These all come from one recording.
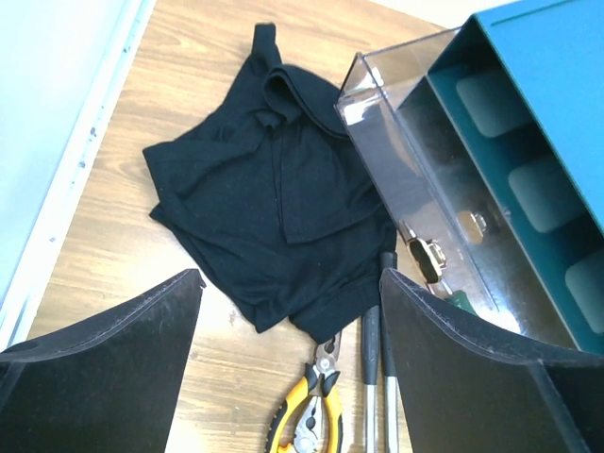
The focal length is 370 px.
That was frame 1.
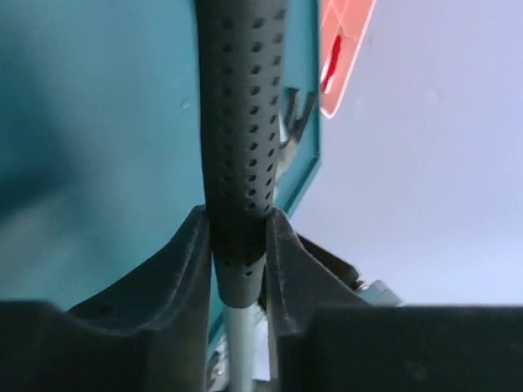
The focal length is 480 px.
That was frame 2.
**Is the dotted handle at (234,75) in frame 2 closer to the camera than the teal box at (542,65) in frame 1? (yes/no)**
Yes

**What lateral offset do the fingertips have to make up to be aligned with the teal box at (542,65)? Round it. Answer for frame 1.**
21 centimetres right

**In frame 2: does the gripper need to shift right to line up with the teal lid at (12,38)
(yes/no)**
No

